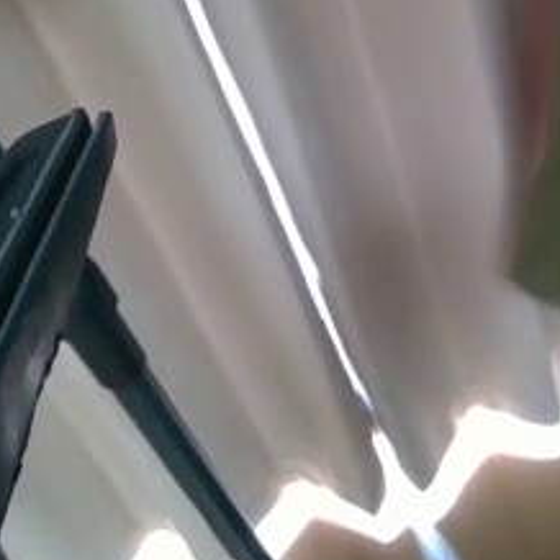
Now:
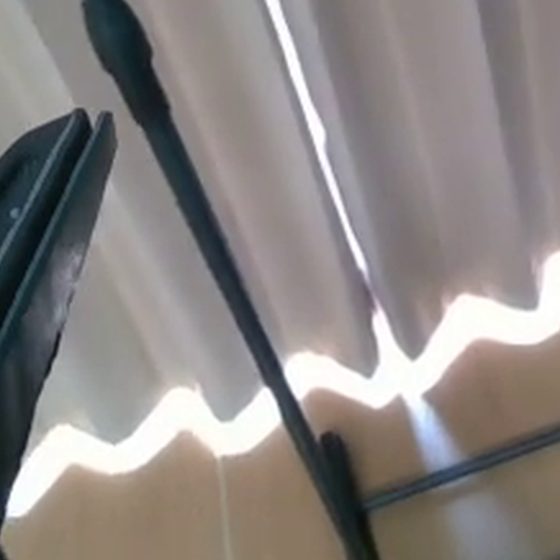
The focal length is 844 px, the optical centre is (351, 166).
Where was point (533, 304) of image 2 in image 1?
[554, 414]
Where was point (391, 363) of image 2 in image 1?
[398, 494]
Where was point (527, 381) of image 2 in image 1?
[552, 500]
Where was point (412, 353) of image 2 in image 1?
[421, 480]
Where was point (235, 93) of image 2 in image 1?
[208, 233]
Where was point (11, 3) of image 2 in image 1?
out of view
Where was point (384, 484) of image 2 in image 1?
out of view
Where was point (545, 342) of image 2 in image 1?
out of view
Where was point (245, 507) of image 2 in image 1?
out of view
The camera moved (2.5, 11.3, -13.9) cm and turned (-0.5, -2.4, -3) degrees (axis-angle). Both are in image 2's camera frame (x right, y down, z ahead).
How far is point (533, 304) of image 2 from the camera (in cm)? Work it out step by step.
Match in image 1: (554, 414)
Lens distortion: small
With the camera's turn undone = (554, 414) rotated by (0.5, 2.4, 3) degrees = (578, 420)
Shift in y = 420 − 304 = 116 px
Pixels from centre = 420 − 166 = 254 px
Depth = (focal length × move down − pixels from centre × move ahead) ÷ shift = (844 × 11.3 − 254 × (-13.9)) ÷ 116 = (9537.2 − (-3530.6)) ÷ 116 = 13067.8 ÷ 116 = 112.7 cm
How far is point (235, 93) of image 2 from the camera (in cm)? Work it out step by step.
Match in image 1: (208, 233)
Lens distortion: small
With the camera's turn undone = (208, 233) rotated by (0.5, 2.4, 3) degrees = (241, 219)
Shift in y = 219 − 93 = 126 px
Pixels from centre = 219 − 166 = 53 px
Depth = (focal length × move down − pixels from centre × move ahead) ÷ shift = (844 × 11.3 − 53 × (-13.9)) ÷ 126 = (9537.2 − (-736.7)) ÷ 126 = 10273.9 ÷ 126 = 81.5 cm
